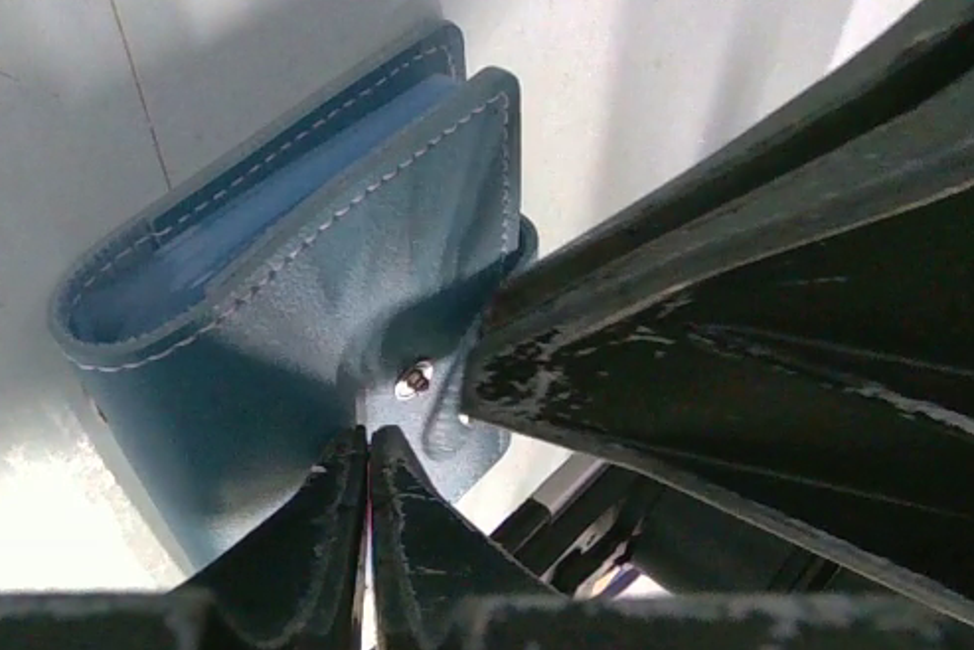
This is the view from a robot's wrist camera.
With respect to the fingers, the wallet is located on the left.
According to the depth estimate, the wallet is 111 mm from the camera.
